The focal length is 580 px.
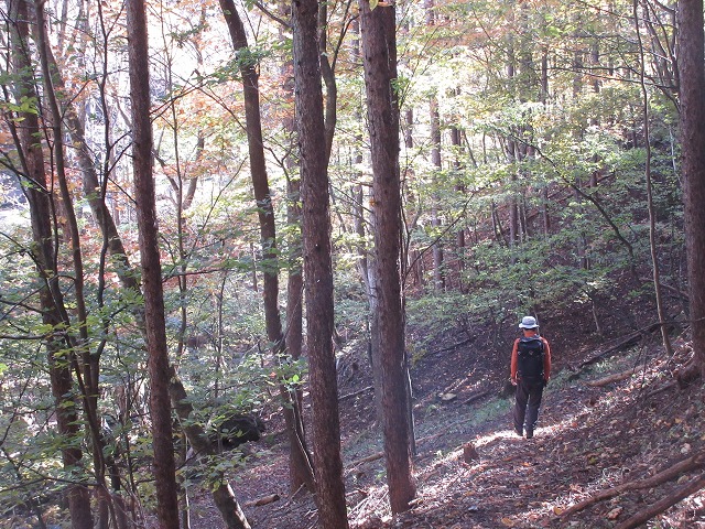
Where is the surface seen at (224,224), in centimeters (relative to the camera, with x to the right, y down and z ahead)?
(-224, -70, 1009)

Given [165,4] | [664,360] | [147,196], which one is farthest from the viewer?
[165,4]

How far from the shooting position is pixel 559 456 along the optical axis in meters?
7.43

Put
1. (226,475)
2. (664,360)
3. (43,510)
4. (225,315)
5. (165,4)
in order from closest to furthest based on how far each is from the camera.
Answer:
(226,475)
(664,360)
(165,4)
(43,510)
(225,315)

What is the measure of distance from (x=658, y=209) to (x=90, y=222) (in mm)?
17742

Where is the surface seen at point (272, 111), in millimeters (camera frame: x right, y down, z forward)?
(-1863, -3558, 13453)

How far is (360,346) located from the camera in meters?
20.8

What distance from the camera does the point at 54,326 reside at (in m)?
5.02

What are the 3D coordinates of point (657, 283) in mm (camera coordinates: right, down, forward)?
(4517, 286, 8555)

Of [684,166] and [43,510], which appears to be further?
[43,510]

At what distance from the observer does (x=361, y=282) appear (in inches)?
768

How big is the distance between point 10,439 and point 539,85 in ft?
48.7

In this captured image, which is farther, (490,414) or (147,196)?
(490,414)

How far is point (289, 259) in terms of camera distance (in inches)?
292

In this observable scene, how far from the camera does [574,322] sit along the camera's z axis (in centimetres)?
1631

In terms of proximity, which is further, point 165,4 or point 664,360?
point 165,4

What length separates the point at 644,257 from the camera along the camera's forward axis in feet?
49.5

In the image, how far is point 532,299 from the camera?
536 inches

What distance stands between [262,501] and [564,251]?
11989 mm

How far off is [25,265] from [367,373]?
12.1 metres

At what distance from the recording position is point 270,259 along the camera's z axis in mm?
7082

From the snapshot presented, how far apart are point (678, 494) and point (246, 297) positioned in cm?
1816

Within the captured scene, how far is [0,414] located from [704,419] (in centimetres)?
912
